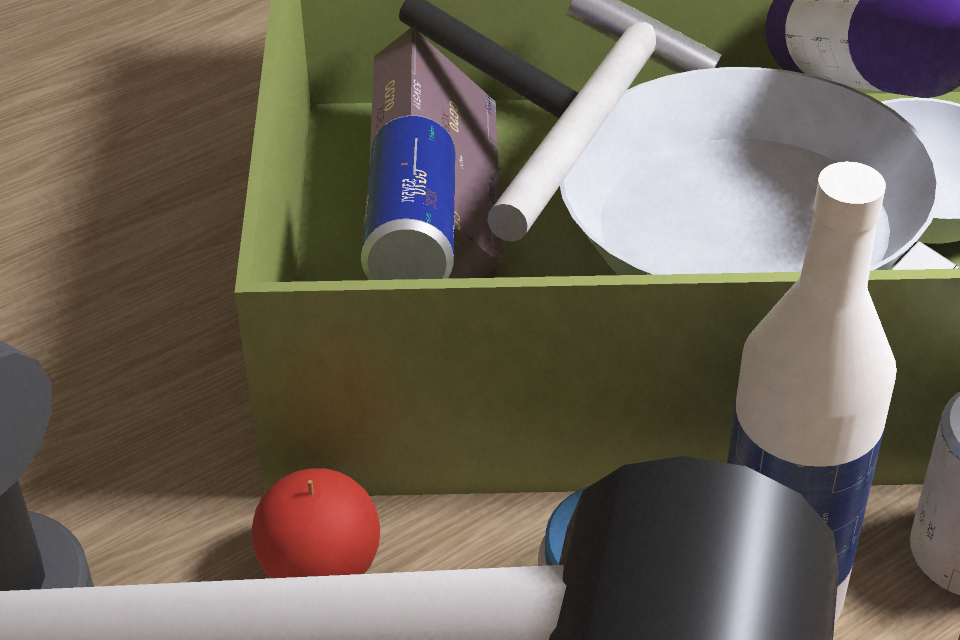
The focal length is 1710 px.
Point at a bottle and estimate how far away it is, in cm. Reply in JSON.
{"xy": [822, 368], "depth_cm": 81.6}
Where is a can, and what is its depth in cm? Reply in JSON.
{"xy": [410, 202], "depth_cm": 97.6}
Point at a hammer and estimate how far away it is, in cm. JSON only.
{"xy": [593, 104], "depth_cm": 109.2}
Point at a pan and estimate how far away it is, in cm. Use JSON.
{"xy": [716, 161], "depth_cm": 116.1}
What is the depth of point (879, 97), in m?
1.31
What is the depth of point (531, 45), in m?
1.28
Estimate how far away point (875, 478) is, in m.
1.03
